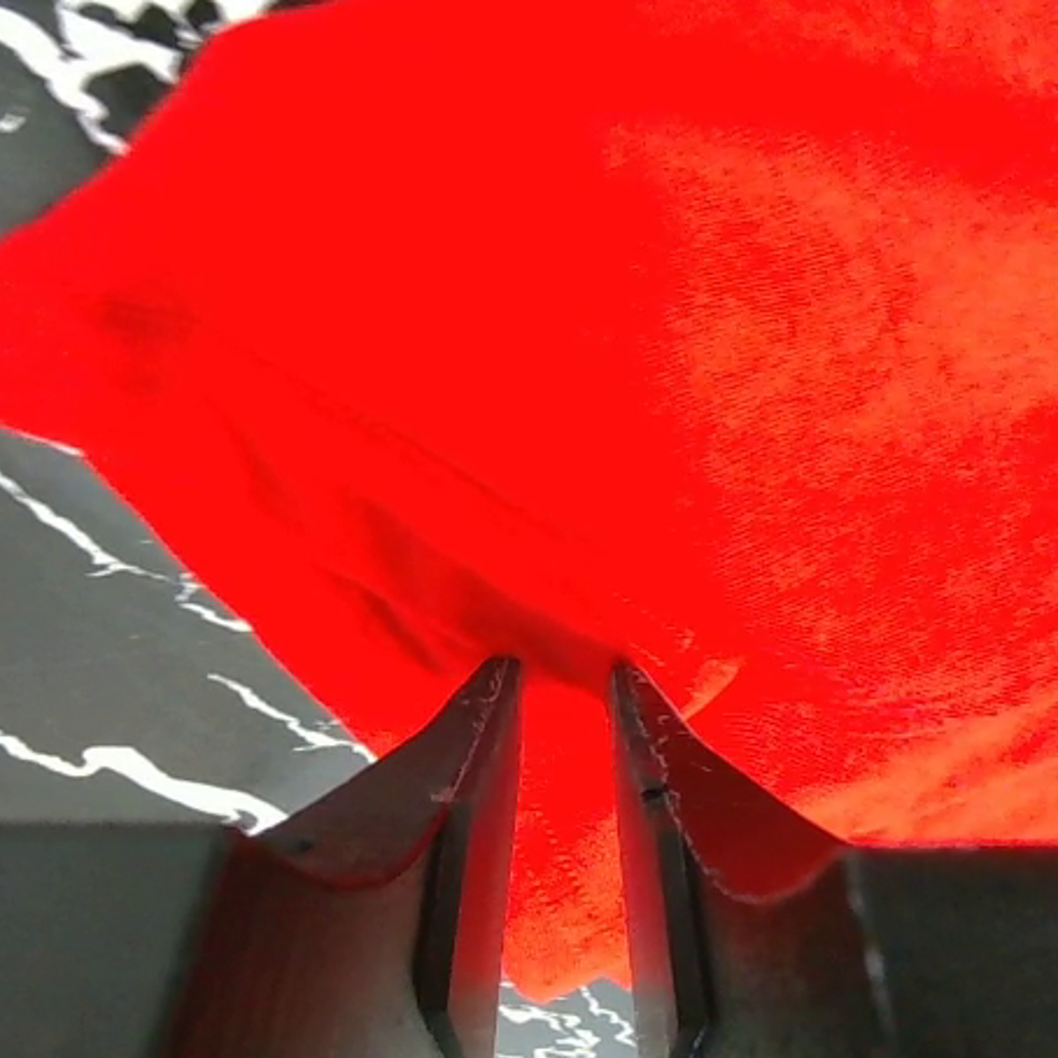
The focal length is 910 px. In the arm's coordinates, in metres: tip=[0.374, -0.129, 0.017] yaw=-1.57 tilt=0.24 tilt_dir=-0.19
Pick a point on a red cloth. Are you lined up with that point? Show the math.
Red cloth: pixel (840, 362)
Going straight down, the gripper lands at: (565, 685)
Gap right in the image ~ 0.036 m
Gap up in the image ~ 0.054 m
Image right, in the arm's axes = (cos(yaw), sin(yaw)) = (cos(-1.57), sin(-1.57)) = (0.001, -1.000)
Image up, in the arm's axes = (-sin(yaw), cos(yaw)) = (1.000, 0.001)
Move = gap right * image right + gap up * image up = 0.036 * (0.001, -1.000) + 0.054 * (1.000, 0.001) = (0.054, -0.036) m
Goal = tip + move = (0.374, -0.129) + (0.054, -0.036) = (0.428, -0.165) m
Distance to move = sqrt(0.054**2 + (-0.036)**2) = 0.065 m
Lined up (within 0.02 m)? 0.065 >= 0.02, so no
